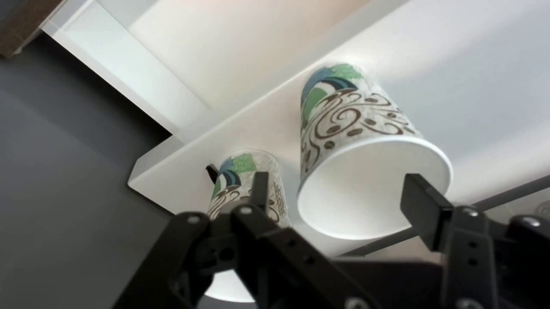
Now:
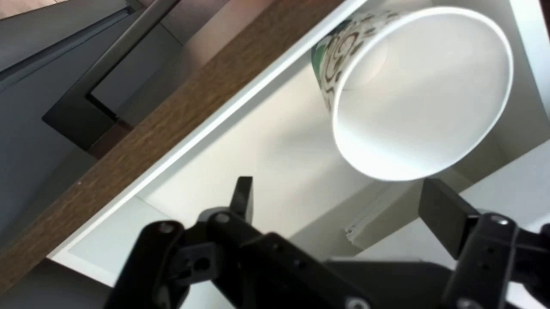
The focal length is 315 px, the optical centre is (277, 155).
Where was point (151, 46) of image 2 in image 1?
out of view
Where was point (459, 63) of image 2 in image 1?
out of view
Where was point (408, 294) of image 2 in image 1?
on the gripper
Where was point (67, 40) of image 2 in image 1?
out of view
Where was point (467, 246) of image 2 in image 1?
on the gripper
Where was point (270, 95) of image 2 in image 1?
out of view
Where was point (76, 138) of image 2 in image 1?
out of view
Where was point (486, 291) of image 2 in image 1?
on the gripper
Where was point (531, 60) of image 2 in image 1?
out of view
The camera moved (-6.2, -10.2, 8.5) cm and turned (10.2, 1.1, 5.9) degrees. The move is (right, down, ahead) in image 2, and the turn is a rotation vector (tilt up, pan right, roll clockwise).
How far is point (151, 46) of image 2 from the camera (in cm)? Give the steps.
Same point in image 1: out of view, so can't triangulate
Depth: about 70.6 cm
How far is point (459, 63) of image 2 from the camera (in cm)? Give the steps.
Same point in image 1: out of view, so can't triangulate
Depth: about 16.6 cm
